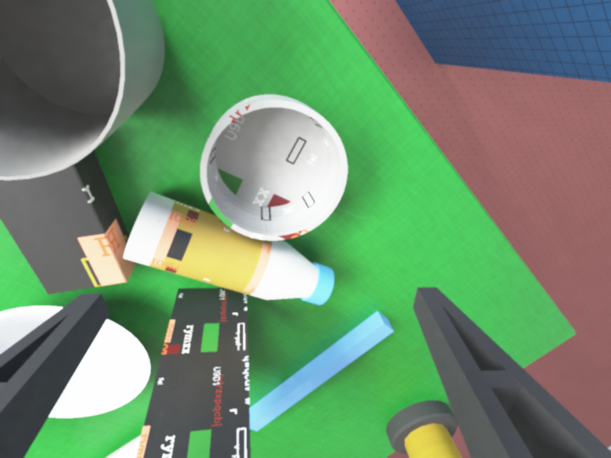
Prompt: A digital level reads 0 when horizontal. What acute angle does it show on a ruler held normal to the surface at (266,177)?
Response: About 90°

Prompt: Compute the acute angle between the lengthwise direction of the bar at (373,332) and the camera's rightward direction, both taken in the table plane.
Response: About 42°

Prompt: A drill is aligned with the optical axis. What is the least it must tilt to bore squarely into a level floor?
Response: About 31°

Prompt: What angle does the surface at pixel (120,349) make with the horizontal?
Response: About 39°

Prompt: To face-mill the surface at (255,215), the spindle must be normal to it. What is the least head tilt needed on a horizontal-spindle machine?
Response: About 4°

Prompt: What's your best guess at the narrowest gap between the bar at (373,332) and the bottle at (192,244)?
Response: About 8cm

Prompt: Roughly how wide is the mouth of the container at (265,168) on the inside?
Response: About 8cm

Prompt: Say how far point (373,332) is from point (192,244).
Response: About 19cm

